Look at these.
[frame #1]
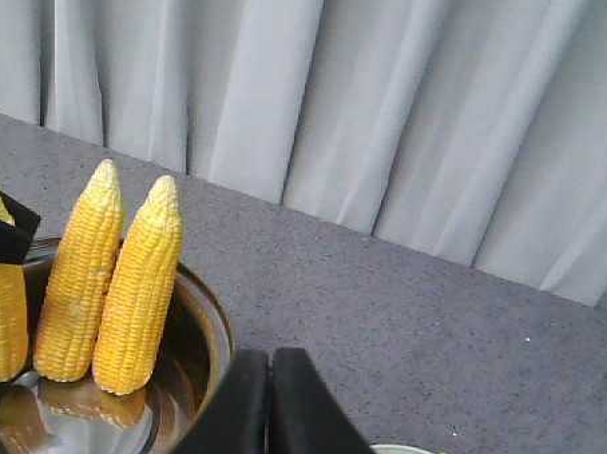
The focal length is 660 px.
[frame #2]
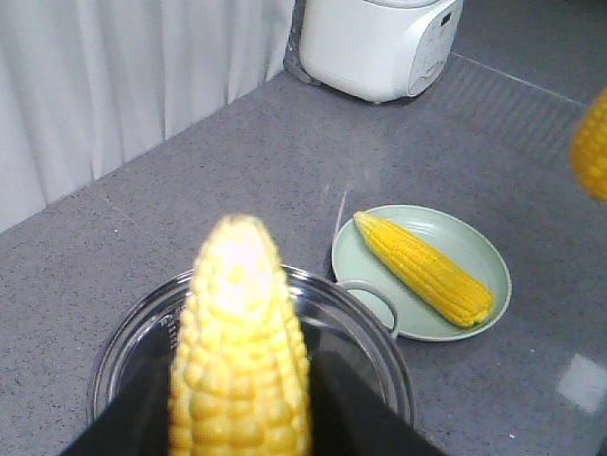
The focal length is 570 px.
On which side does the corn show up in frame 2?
right

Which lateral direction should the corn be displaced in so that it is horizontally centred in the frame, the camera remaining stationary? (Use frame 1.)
right

